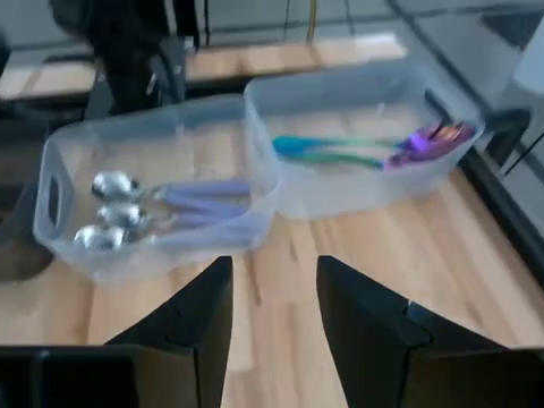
**Question:** How far into the scene is the spot at 392,280, counting from the camera? I need it in m. Reply in plain English.
**Answer:** The depth at the spot at 392,280 is 0.332 meters.

**Question:** Depth reading at the teal handle near 366,143? I need it in m. Reply in plain English.
**Answer:** In this image, the depth of the teal handle near 366,143 is roughly 0.441 meters.

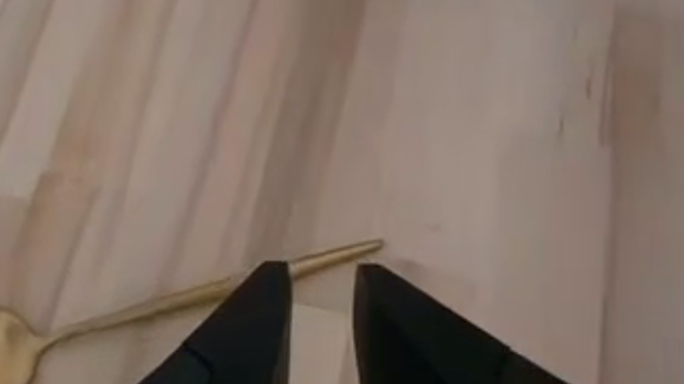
**Question:** How far into the scene is the gold spoon near 140,310, counting from the camera? I need it in m. Reply in plain English.
**Answer:** The depth at the gold spoon near 140,310 is 0.261 meters.

**Question:** Depth reading at the spot at 134,342? I need it in m. Reply in plain English.
**Answer:** In this image, the depth of the spot at 134,342 is roughly 0.258 meters.

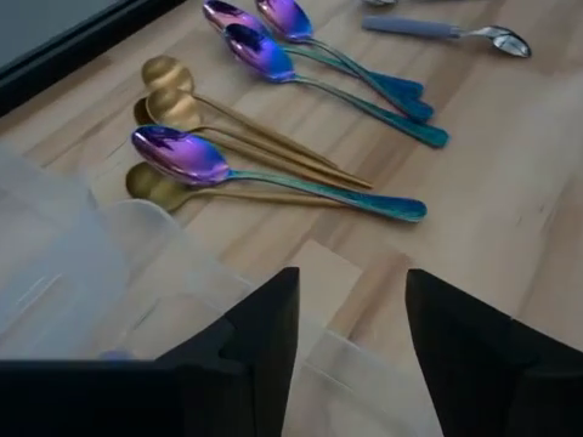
**Question:** How far into the scene is the tabletop near 564,243, counting from the camera? I need it in m. Reply in plain English.
**Answer:** The depth at the tabletop near 564,243 is 0.258 meters.

**Question:** Depth reading at the spot at 460,45? I need it in m. Reply in plain English.
**Answer:** In this image, the depth of the spot at 460,45 is roughly 0.369 meters.

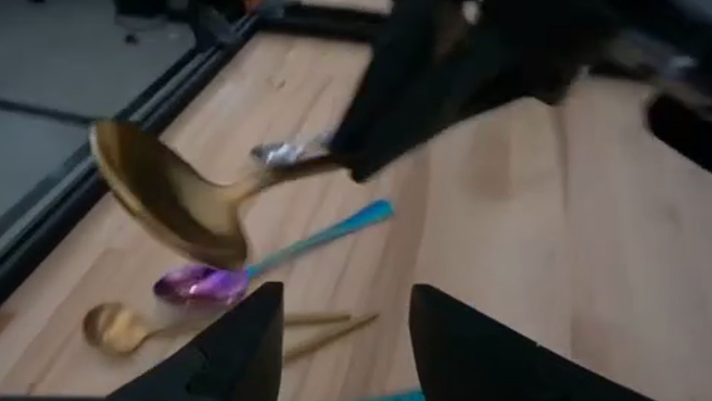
**Question:** How far into the scene is the teal handle near 265,264, counting from the camera? I need it in m. Reply in plain English.
**Answer:** The depth at the teal handle near 265,264 is 0.363 meters.

**Question:** Depth reading at the spot at 185,166? I need it in m. Reply in plain English.
**Answer:** In this image, the depth of the spot at 185,166 is roughly 0.143 meters.

